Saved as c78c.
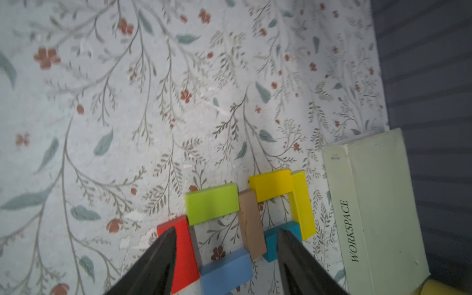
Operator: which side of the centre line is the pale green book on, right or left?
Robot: right
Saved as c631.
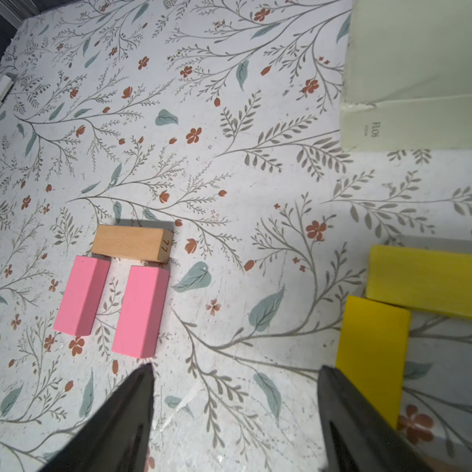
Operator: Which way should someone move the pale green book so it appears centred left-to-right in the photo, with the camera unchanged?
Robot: left
